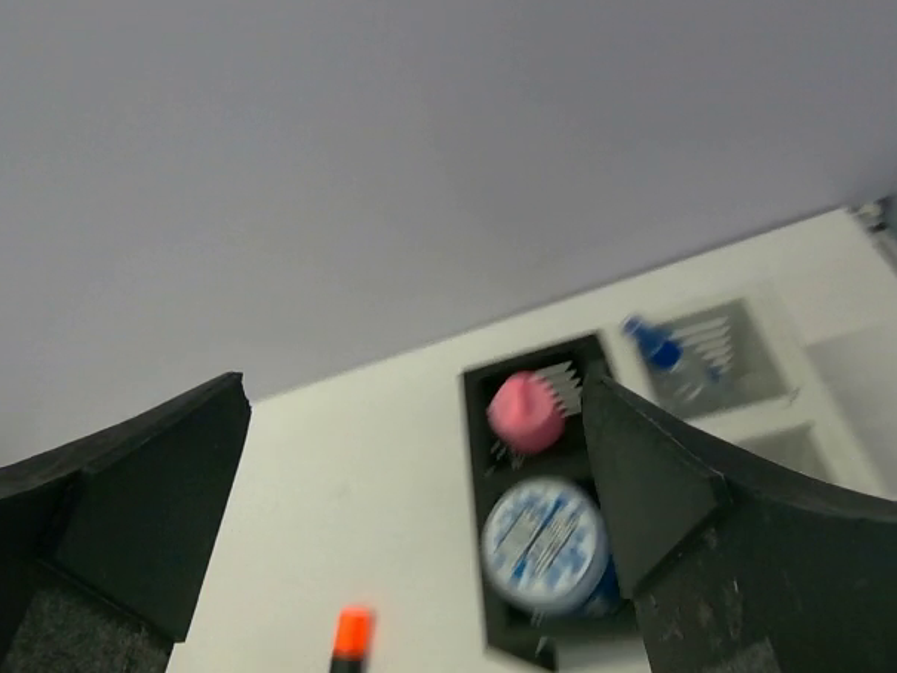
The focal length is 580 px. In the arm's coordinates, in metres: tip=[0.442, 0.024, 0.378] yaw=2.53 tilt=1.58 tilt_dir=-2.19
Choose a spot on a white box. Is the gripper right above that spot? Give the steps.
White box: pixel (777, 362)
Spot straight below the gripper: (659, 650)
Offset right in the picture: about 0.118 m
Offset up in the picture: about 0.118 m
Picture right, in the arm's axes = (cos(yaw), sin(yaw)) = (cos(2.53), sin(2.53)) = (-0.819, 0.574)
Picture up, in the arm's axes = (-sin(yaw), cos(yaw)) = (-0.574, -0.819)
Move = offset right * picture right + offset up * picture up = 0.118 * (-0.819, 0.574) + 0.118 * (-0.574, -0.819) = (-0.164, -0.029) m
Target = tip + move = (0.442, 0.024) + (-0.164, -0.029) = (0.278, -0.005) m
Length of the move = sqrt((-0.164)^2 + (-0.029)^2) = 0.167 m
Lined up (within 0.02 m)? 0.167 >= 0.02, so no
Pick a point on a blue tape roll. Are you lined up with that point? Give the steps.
Blue tape roll: pixel (546, 544)
Spot straight below the gripper: (659, 650)
Offset right in the picture: about -0.025 m
Offset up in the picture: about 0.024 m
Picture right, in the arm's axes = (cos(yaw), sin(yaw)) = (cos(2.53), sin(2.53)) = (-0.819, 0.574)
Picture up, in the arm's axes = (-sin(yaw), cos(yaw)) = (-0.574, -0.819)
Move = offset right * picture right + offset up * picture up = -0.025 * (-0.819, 0.574) + 0.024 * (-0.574, -0.819) = (0.007, -0.034) m
Target = tip + move = (0.442, 0.024) + (0.007, -0.034) = (0.449, -0.010) m
Length of the move = sqrt(0.007^2 + (-0.034)^2) = 0.035 m
Lined up (within 0.02 m)? 0.035 >= 0.02, so no
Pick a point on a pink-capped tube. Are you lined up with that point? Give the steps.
Pink-capped tube: pixel (525, 412)
Spot straight below the gripper: (659, 650)
Offset right in the picture: about -0.030 m
Offset up in the picture: about 0.109 m
Picture right, in the arm's axes = (cos(yaw), sin(yaw)) = (cos(2.53), sin(2.53)) = (-0.819, 0.574)
Picture up, in the arm's axes = (-sin(yaw), cos(yaw)) = (-0.574, -0.819)
Move = offset right * picture right + offset up * picture up = -0.030 * (-0.819, 0.574) + 0.109 * (-0.574, -0.819) = (-0.038, -0.106) m
Target = tip + move = (0.442, 0.024) + (-0.038, -0.106) = (0.404, -0.082) m
Length of the move = sqrt((-0.038)^2 + (-0.106)^2) = 0.113 m
Lined up (within 0.02 m)? 0.113 >= 0.02, so no
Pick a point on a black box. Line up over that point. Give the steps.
Black box: pixel (492, 476)
Spot straight below the gripper: (659, 650)
Offset right in the picture: about -0.064 m
Offset up in the picture: about 0.084 m
Picture right, in the arm's axes = (cos(yaw), sin(yaw)) = (cos(2.53), sin(2.53)) = (-0.819, 0.574)
Picture up, in the arm's axes = (-sin(yaw), cos(yaw)) = (-0.574, -0.819)
Move = offset right * picture right + offset up * picture up = -0.064 * (-0.819, 0.574) + 0.084 * (-0.574, -0.819) = (0.004, -0.106) m
Target = tip + move = (0.442, 0.024) + (0.004, -0.106) = (0.446, -0.082) m
Length of the move = sqrt(0.004^2 + (-0.106)^2) = 0.106 m
Lined up before moving (within 0.02 m)? 0.106 >= 0.02, so no
